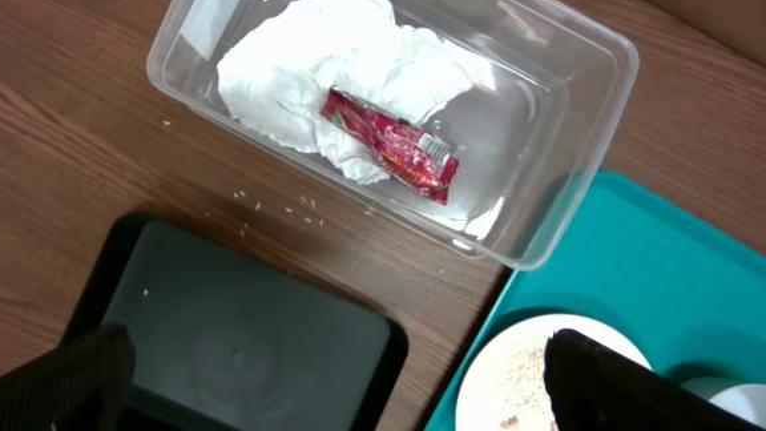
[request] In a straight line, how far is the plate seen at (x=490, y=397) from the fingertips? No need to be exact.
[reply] Distance is 36 cm.
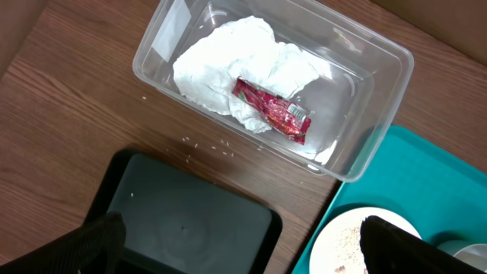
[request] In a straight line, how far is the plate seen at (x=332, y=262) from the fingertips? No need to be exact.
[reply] Distance is 37 cm.
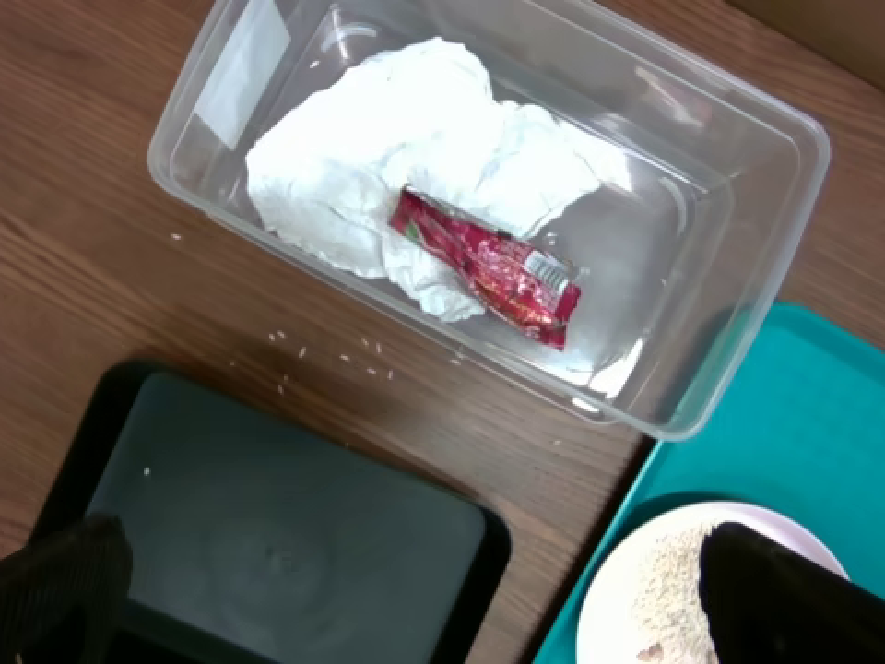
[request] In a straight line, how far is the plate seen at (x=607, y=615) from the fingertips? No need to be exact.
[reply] Distance is 35 cm.
